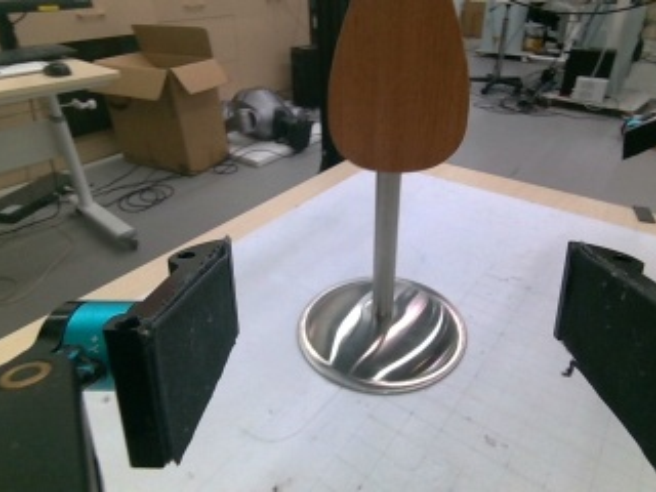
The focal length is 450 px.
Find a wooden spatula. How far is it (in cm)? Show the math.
Pixel: (398, 99)
Edges: (331, 86), (466, 86)
Apparent size = 466 - 331 = 135 px
True size ~ 7.1 cm
Distance from the camera = focal length * true size / apparent size = 450 * 7.1 / 135 = 23.7 cm
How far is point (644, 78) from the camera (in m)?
3.673
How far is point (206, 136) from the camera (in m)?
2.291
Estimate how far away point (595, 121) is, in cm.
312.0
